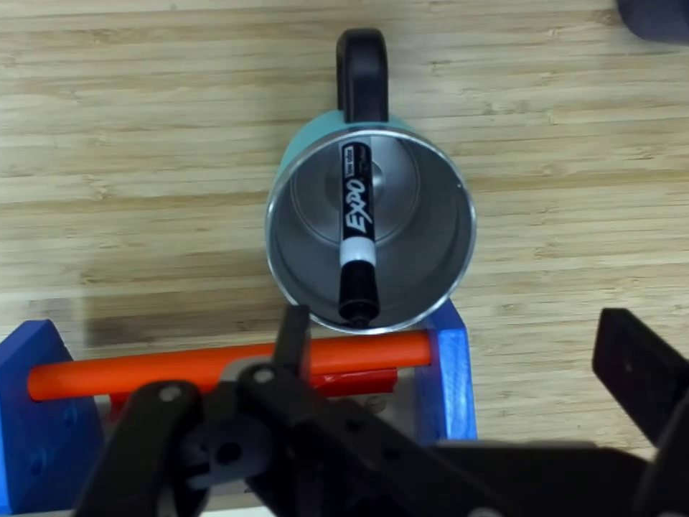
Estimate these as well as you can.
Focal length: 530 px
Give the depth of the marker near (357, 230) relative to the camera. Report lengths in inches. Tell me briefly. The distance between the lens and the marker near (357, 230) is 9.6 in.
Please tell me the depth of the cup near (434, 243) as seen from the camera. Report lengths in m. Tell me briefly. From where the picture was taken, the cup near (434, 243) is about 0.261 m away.
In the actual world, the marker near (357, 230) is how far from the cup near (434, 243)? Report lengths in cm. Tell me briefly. The marker near (357, 230) and the cup near (434, 243) sit about 4.3 cm from each other.
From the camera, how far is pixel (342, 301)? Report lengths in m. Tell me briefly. Pixel (342, 301) sits 0.227 m from the camera.
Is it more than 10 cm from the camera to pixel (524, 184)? Yes.
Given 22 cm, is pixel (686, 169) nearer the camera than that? No.
